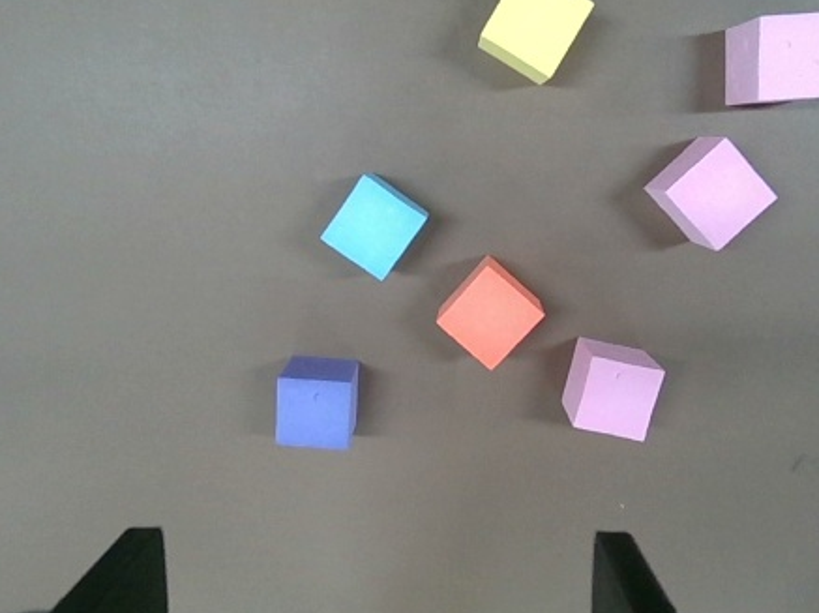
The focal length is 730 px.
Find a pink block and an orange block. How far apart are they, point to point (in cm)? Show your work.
Pink block: at (782, 57), depth ≈ 52.6 cm
Orange block: at (490, 310), depth ≈ 57.0 cm
Offset in the image plane ≈ 28.0 cm
Depth offset = 57.0 - 52.6 = 4.4 cm
Total distance = sqrt(offset in the image plane^2 + depth offset^2) = sqrt(28.0^2 + 4.4^2) = 28.3 cm
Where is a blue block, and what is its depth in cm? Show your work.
Position in the image: (377, 220)
Edges: (351, 261), (398, 191)
Span in the image = sqrt((398 - 351)^2 + (261 - 191)^2) = 84 px
Real span ≈ 6.5 cm
Distance from the camera = focal length * real span / span in the image = 730 * 6.5 / 84 = 56.5 cm
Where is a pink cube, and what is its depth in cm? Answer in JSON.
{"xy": [611, 392], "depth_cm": 58.3}
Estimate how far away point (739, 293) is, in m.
0.624
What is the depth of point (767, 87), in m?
0.532
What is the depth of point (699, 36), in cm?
58.3
